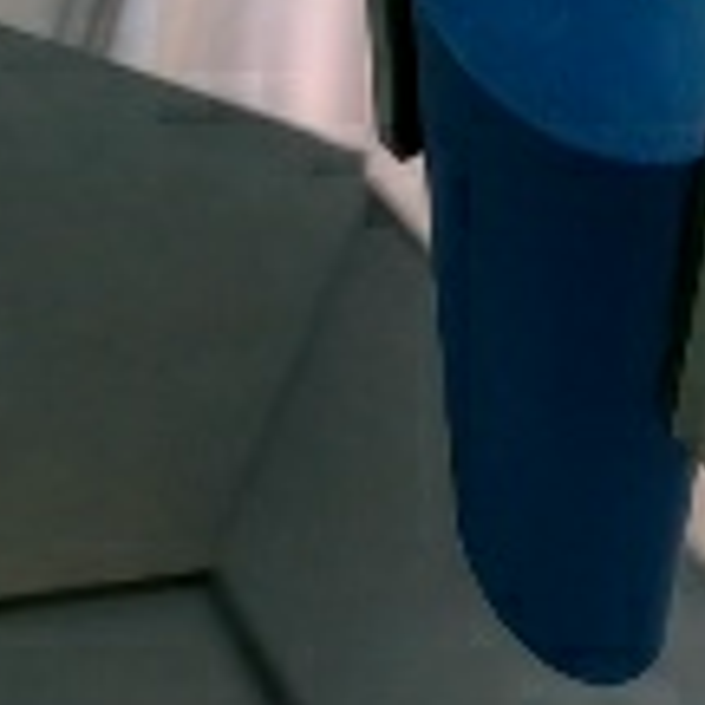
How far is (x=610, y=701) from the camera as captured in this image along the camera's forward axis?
0.500m

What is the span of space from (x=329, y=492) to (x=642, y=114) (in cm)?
49.0

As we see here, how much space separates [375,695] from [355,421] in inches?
5.20

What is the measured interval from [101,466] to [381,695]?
0.548 ft

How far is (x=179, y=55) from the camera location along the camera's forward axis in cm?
98.5

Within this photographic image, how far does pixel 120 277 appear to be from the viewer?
0.556 metres

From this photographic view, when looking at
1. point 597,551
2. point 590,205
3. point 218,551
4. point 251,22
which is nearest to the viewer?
point 590,205

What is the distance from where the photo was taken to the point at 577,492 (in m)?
0.139

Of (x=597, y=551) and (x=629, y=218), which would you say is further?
(x=597, y=551)

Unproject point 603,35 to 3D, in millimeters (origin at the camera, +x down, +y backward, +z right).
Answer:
(-27, -115, 29)

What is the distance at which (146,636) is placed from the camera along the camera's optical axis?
537 millimetres

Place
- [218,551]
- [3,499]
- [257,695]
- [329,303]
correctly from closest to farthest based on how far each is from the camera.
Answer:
[3,499] → [257,695] → [218,551] → [329,303]

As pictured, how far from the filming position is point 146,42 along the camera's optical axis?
1.012 m

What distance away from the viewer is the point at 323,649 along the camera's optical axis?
54.5 centimetres

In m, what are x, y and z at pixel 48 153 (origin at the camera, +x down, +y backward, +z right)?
(-0.072, -0.534, -0.146)

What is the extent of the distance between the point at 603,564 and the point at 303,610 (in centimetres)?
42.1

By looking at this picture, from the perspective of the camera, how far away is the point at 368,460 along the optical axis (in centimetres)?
59.5

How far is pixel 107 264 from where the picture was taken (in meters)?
0.552

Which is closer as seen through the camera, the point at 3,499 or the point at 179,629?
the point at 3,499

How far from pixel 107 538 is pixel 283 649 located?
0.327 feet

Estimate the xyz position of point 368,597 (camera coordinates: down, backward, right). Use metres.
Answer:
(0.100, -0.553, 0.010)

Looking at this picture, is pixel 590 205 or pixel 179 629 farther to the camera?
pixel 179 629

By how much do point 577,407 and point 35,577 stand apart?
42.7 centimetres
